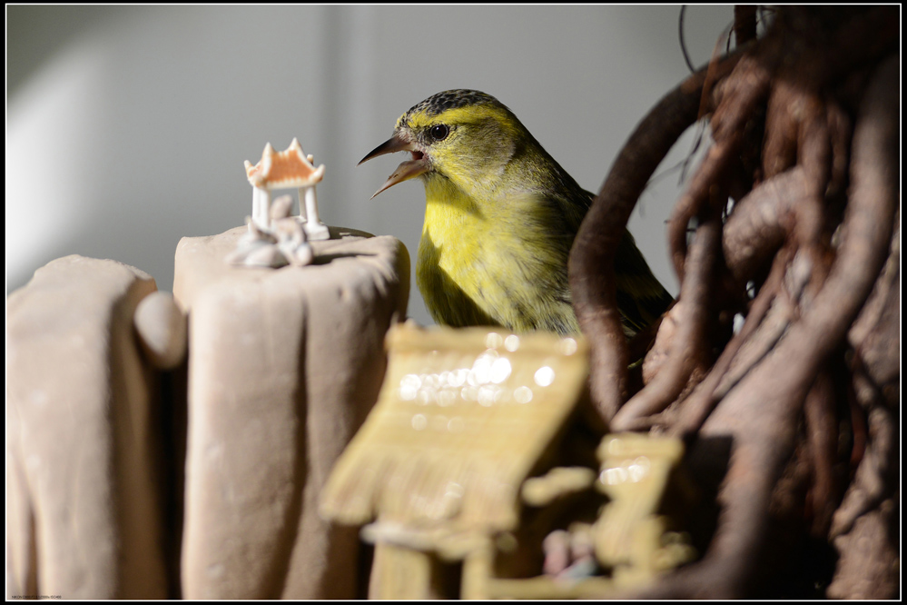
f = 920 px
Measure the width of the yellow glazed roof @ column 457, row 427 from the image. (Unit: cm) Format: JSON
=> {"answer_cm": 4.6}
Any idea how wide the miniature building @ column 497, row 475 is, in cm? Format: JSON
=> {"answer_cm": 6.9}
How far from the yellow glazed roof @ column 457, row 427 is the miniature building @ column 497, row 475, in cm? Format: JSON
=> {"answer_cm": 1.6}
Could you tell me how long the tan ceramic rock @ column 277, row 410 is in the real world, in cm? Format: JSON
=> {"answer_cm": 8.9}
The miniature building @ column 497, row 475 and the tan ceramic rock @ column 277, row 410: which of them is farther from the lens? Format: JSON
=> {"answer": "tan ceramic rock"}
